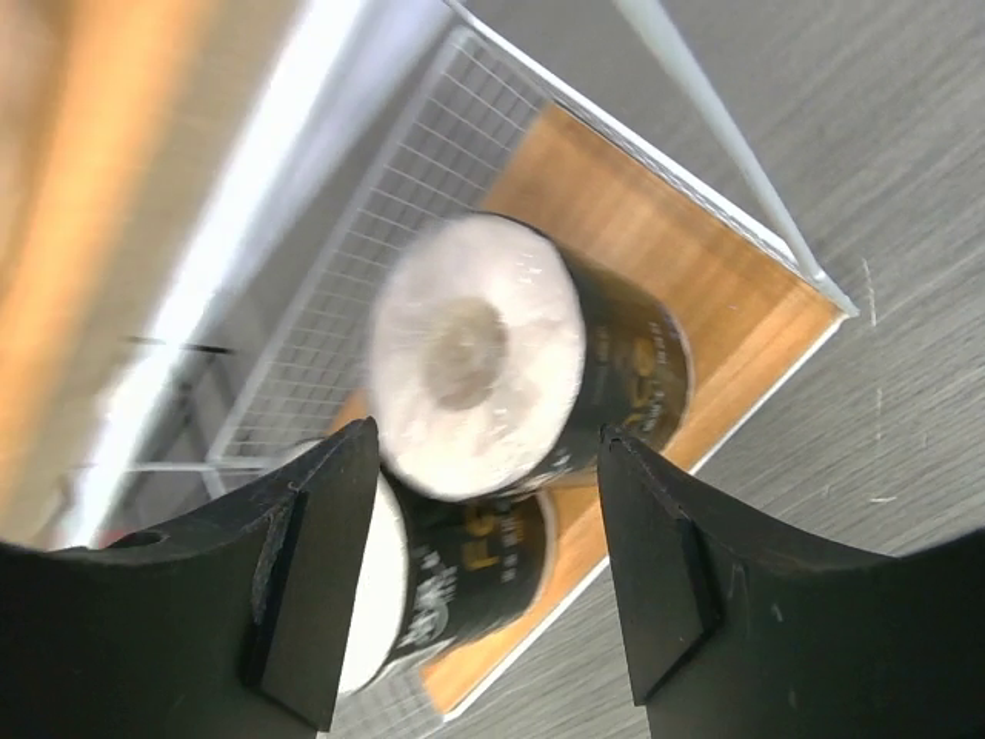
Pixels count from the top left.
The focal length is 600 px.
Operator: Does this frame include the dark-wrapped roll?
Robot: yes
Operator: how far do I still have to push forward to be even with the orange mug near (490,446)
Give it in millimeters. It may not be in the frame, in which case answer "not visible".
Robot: not visible
